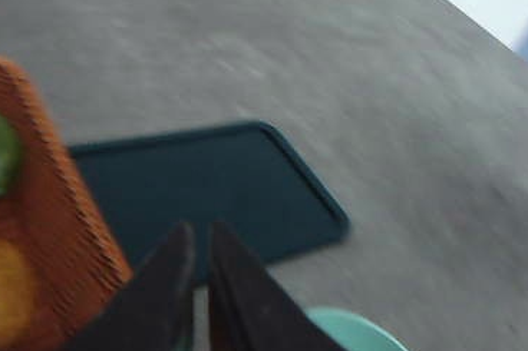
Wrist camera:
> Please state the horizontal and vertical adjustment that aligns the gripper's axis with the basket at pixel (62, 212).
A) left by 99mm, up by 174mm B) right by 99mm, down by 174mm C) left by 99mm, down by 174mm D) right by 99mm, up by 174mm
C)
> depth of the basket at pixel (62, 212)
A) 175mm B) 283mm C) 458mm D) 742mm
C)
